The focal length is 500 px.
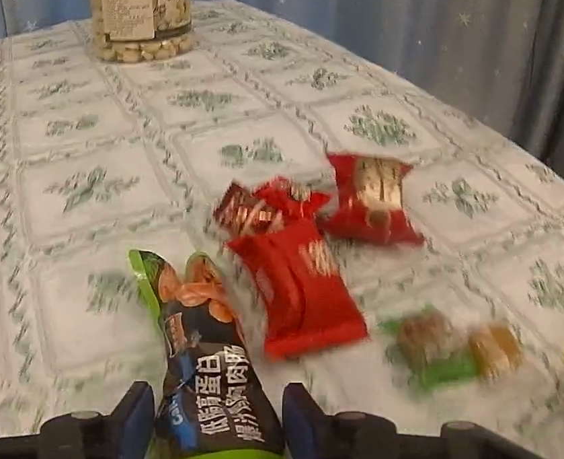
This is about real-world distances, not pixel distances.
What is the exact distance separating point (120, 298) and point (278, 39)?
0.393 metres

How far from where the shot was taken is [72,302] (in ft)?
0.671

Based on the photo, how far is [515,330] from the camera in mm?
213

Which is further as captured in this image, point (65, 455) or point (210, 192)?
point (210, 192)

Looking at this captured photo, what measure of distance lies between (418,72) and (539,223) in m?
0.902

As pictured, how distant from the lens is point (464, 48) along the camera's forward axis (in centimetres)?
110.7

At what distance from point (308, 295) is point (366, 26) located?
2.637 feet

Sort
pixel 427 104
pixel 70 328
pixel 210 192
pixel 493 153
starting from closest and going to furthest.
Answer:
pixel 70 328, pixel 210 192, pixel 493 153, pixel 427 104

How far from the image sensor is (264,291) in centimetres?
20.4

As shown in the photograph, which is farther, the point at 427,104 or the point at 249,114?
the point at 427,104

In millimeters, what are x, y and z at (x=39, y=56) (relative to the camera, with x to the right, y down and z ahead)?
(-251, -190, 468)

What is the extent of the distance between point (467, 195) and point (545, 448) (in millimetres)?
172

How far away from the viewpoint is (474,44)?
1096 mm

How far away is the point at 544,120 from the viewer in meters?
1.159

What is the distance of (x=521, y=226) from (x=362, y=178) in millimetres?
111

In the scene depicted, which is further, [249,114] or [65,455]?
[249,114]

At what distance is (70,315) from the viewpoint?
0.198m

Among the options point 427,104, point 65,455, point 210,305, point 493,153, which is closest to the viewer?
point 65,455

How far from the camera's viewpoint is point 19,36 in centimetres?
55.6

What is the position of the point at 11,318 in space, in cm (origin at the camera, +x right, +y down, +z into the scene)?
(-11.8, 3.7, 19.3)

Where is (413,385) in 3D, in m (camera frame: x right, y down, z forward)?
(0.053, 0.060, 0.187)

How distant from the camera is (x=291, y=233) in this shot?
0.215 metres

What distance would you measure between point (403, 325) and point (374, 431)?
11.2 cm
